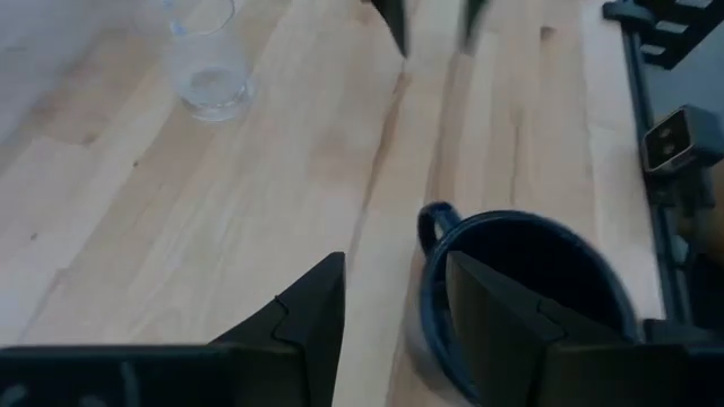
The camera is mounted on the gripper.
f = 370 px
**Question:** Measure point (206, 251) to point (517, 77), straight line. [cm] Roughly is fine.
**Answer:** 34 cm

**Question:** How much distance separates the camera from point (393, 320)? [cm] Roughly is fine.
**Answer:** 25 cm

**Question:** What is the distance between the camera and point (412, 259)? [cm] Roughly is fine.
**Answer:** 27 cm

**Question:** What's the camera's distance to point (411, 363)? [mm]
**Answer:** 238 mm

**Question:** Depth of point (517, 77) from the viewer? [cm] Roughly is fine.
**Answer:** 37 cm

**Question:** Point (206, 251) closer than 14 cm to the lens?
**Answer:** no

